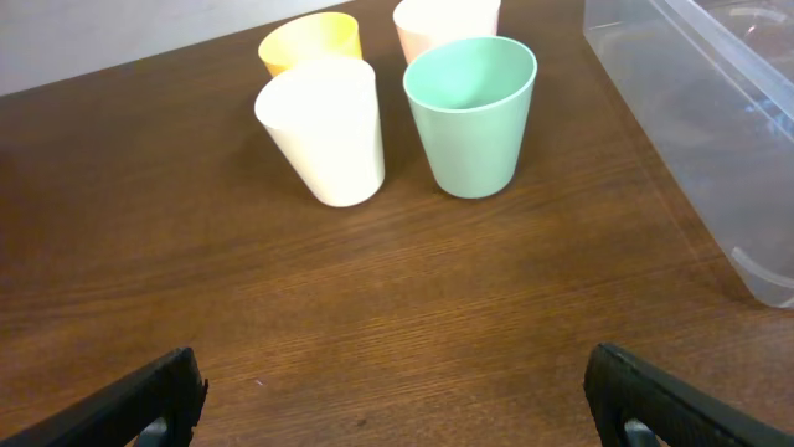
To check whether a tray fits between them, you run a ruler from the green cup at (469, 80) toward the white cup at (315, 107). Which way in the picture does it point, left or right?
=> Left.
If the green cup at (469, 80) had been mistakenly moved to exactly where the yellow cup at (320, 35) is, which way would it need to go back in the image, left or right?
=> Right.
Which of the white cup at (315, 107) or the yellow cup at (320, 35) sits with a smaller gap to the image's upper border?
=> The yellow cup.
